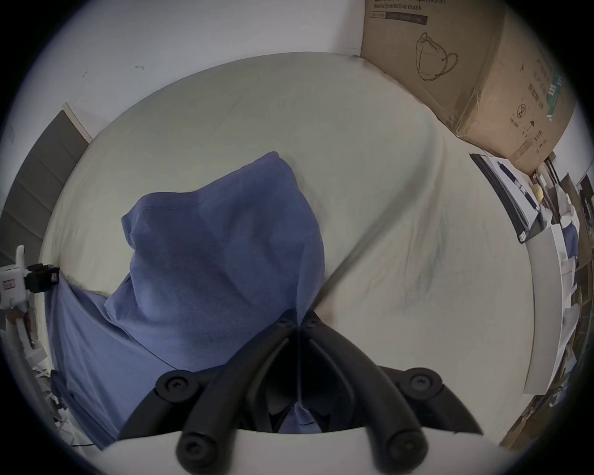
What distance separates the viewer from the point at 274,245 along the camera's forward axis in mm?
130

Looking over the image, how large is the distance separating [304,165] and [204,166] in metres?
0.101

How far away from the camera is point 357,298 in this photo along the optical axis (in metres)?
0.105

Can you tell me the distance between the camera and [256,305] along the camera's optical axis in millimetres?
122

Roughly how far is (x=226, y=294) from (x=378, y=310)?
0.110 m

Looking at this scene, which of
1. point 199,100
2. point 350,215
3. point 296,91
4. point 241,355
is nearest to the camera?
point 241,355

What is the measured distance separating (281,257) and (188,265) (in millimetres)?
82

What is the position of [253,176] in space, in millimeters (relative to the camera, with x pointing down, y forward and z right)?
(-53, 142, -37)

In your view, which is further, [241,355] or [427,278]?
[427,278]

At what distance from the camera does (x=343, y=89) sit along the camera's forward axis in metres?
0.225

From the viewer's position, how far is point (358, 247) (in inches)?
4.66

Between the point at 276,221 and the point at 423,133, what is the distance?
0.784 feet

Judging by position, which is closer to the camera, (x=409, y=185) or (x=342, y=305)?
(x=342, y=305)

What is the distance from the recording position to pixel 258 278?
0.412 ft

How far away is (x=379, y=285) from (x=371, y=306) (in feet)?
0.051

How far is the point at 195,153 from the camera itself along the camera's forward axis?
0.546 feet

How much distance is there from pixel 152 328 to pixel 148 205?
0.395 feet

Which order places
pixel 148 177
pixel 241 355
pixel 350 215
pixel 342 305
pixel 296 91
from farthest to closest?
pixel 296 91 → pixel 148 177 → pixel 350 215 → pixel 342 305 → pixel 241 355

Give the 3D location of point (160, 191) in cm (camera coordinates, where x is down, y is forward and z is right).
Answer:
(-4.9, 14.8, -14.5)

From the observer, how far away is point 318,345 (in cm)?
7.0

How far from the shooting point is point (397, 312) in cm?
10.0

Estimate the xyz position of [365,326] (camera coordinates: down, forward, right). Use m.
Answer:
(0.056, 0.098, 0.044)
